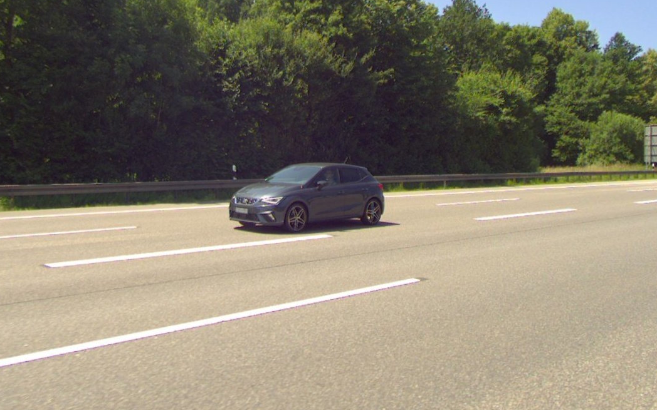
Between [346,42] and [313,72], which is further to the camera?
[346,42]

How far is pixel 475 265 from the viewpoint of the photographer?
31.1 ft

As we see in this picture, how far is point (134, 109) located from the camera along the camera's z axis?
23561mm

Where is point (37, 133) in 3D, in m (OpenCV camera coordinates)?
(-11.62, -2.73, 23.53)

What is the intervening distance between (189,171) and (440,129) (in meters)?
20.2

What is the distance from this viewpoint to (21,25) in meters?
23.8

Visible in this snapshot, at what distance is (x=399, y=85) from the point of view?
1491 inches

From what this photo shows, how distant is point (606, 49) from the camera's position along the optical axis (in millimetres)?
82028

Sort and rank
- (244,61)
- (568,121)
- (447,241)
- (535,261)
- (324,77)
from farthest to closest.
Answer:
(568,121)
(324,77)
(244,61)
(447,241)
(535,261)

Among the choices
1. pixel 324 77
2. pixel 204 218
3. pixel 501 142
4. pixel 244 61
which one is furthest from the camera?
pixel 501 142

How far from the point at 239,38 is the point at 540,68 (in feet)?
153

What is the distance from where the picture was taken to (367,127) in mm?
38225

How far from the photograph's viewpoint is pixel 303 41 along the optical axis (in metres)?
32.1

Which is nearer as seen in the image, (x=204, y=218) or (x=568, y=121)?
(x=204, y=218)

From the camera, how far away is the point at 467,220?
53.6ft

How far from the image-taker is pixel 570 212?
64.2 ft

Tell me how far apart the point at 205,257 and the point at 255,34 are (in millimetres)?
23590

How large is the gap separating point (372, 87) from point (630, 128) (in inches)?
1836

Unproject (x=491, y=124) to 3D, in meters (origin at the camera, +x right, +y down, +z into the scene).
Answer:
(11.58, -5.66, 46.48)

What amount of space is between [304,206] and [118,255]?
15.6 ft

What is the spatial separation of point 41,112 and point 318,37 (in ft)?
47.5

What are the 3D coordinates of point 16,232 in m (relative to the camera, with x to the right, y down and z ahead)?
(-6.25, 0.56, 11.88)
